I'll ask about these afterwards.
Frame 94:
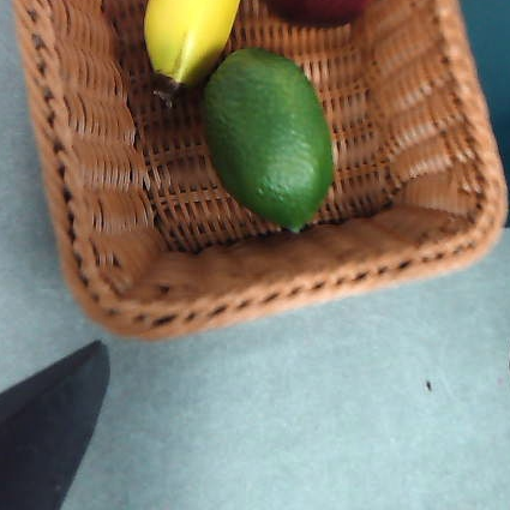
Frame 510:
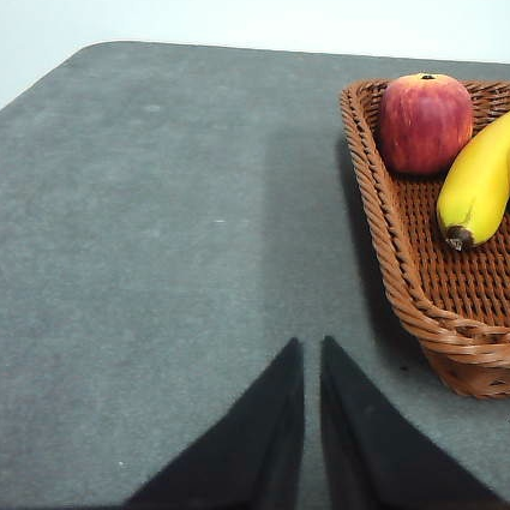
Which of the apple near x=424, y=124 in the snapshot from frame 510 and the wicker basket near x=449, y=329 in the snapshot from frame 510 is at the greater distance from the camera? The apple
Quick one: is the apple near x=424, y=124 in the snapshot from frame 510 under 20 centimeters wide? Yes
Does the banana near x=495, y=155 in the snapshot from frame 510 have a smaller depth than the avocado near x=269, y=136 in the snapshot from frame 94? No
